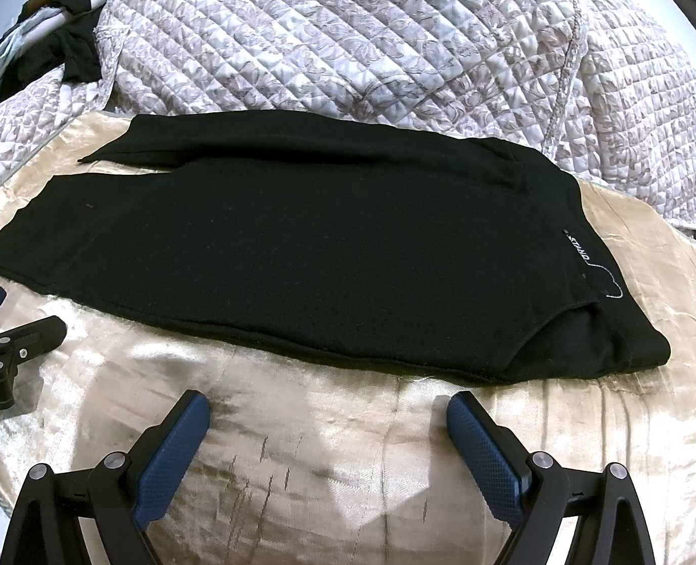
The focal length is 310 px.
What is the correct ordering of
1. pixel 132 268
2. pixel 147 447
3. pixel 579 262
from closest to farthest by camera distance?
pixel 147 447 → pixel 132 268 → pixel 579 262

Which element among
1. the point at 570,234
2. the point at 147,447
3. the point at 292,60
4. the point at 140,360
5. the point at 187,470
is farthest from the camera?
the point at 292,60

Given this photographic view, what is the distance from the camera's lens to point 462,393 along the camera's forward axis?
4.16 inches

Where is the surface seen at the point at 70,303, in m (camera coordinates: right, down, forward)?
(-0.171, 0.009, 0.135)

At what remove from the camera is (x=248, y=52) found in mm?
353

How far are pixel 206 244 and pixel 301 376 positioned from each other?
0.330ft

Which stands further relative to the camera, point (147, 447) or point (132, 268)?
point (132, 268)

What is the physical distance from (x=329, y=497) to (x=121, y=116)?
1.955 ft

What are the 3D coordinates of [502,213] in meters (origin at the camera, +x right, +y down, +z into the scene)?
(0.117, -0.054, 0.211)

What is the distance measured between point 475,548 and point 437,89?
1.527 ft

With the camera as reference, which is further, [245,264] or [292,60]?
[292,60]

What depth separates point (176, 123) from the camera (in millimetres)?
329

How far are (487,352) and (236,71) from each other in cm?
48.1

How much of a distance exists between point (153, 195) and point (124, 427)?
18.5 cm

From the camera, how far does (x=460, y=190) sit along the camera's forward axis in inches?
9.07

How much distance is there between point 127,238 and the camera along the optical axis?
0.555 ft

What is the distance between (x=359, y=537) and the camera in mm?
75

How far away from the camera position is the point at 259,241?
0.171 m

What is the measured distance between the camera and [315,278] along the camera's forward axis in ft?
0.501

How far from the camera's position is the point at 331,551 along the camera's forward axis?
7.0 cm

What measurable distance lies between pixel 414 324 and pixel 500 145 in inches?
12.21

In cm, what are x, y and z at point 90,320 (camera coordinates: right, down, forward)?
(-14.4, 1.8, 12.9)

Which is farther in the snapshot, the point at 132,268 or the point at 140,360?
the point at 132,268
